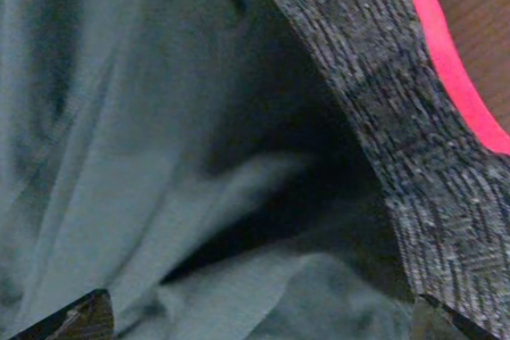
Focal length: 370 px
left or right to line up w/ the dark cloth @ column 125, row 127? Relative to the end effector, the dark cloth @ column 125, row 127 falls on the left.
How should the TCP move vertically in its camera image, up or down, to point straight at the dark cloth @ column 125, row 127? To point right at the dark cloth @ column 125, row 127, the image-frame shift for the gripper is up.
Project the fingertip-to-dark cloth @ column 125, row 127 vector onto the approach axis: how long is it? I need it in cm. Along where the gripper points, the separation between its tips and the dark cloth @ column 125, row 127 is 11.2 centimetres.
